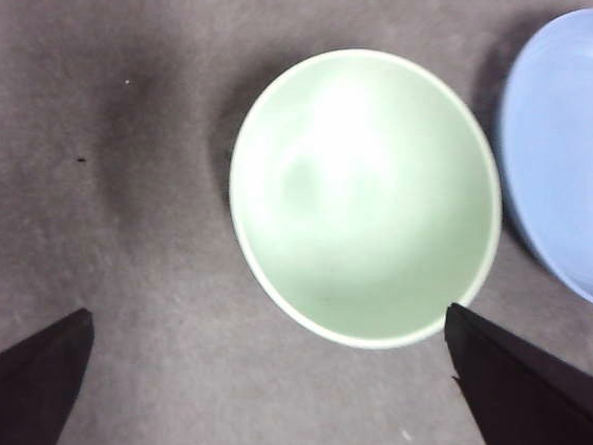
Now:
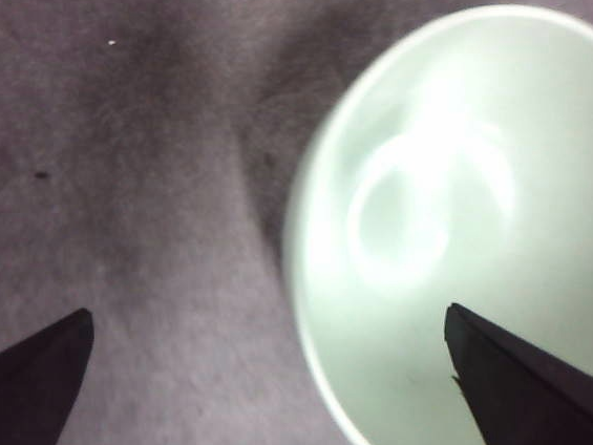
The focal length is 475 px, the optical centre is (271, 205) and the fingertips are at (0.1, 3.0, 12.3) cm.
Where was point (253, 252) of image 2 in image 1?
[217, 215]
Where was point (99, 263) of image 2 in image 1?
[115, 216]
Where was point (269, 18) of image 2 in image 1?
[226, 67]
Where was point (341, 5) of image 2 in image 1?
[273, 61]
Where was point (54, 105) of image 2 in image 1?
[90, 117]
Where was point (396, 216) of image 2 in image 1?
[308, 188]
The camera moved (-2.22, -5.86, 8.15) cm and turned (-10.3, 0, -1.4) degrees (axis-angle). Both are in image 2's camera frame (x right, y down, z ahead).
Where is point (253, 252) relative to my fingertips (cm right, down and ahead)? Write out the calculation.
Same point in image 1: (217, 215)
Lens distortion: small
With the camera's turn undone = (217, 215) rotated by (10.3, 0, 1.4) degrees = (217, 128)
Disparity in y = 128 − 252 = -124 px
Pixels from centre = 128 − 205 = -77 px
Depth = (focal length × move down − pixels from centre × move ahead) / disparity = (475 × (-5.86) − (-77) × 8.15) / (-124) = (-2783.5 − (-627.55)) / (-124) = -2155.95 / (-124) = 17.4 cm
Right of the camera = (x − centre x) × depth / focal length = (253 − 271) × 17.4 / 475 = -0.7 cm
Down from the camera = (y − centre y) × depth / focal length = (252 − 205) × 17.4 / 475 = 1.7 cm
Offset = (right, down, depth) − fingertips = (-0.7, 1.7, 17.4) − (0.1, 3.0, 12.3) = (-0.8, -1.3, 5.1) cm
Would closing now pinch that exact spot? no
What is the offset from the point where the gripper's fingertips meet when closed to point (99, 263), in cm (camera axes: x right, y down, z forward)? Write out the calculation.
Same point in image 1: (115, 216)
Lens distortion: small
With the camera's turn undone = (115, 216) rotated by (10.3, 0, 1.4) degrees = (114, 126)
Disparity in y = 126 − 263 = -137 px
Pixels from centre = 126 − 205 = -79 px
Depth = (focal length × move down − pixels from centre × move ahead) / disparity = (475 × (-5.86) − (-79) × 8.15) / (-137) = (-2783.5 − (-643.85)) / (-137) = -2139.65 / (-137) = 15.6 cm
Right of the camera = (x − centre x) × depth / focal length = (99 − 271) × 15.6 / 475 = -5.6 cm
Down from the camera = (y − centre y) × depth / focal length = (263 − 205) × 15.6 / 475 = 1.9 cm
Offset = (right, down, depth) − fingertips = (-5.6, 1.9, 15.6) − (0.1, 3.0, 12.3) = (-5.7, -1.1, 3.3) cm
Would closing now pinch that exact spot? no
